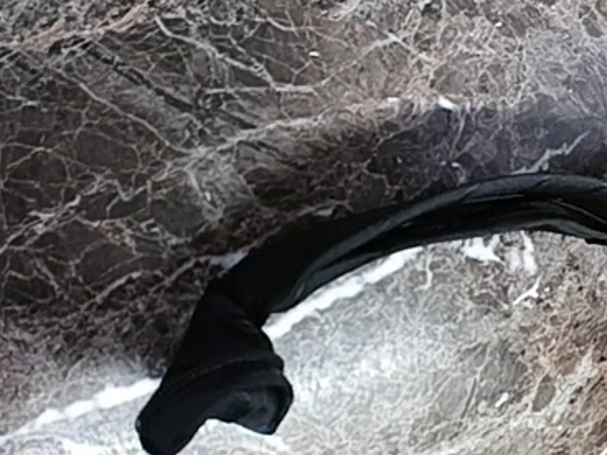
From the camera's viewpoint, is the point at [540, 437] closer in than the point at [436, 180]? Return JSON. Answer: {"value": false}
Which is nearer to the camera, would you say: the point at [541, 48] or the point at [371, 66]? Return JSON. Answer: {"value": "point at [371, 66]"}
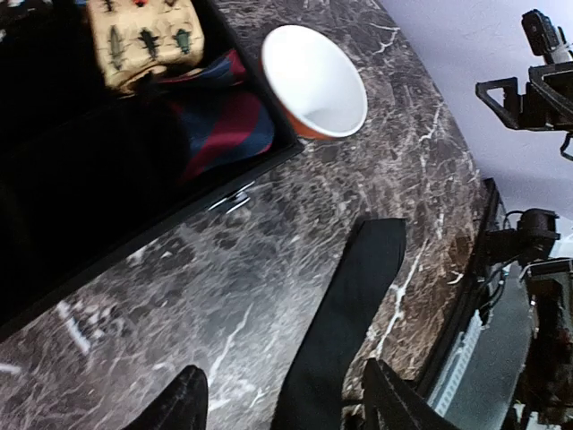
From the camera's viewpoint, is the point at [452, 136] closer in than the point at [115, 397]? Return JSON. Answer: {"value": false}
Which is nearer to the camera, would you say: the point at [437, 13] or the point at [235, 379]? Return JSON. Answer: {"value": "point at [235, 379]"}
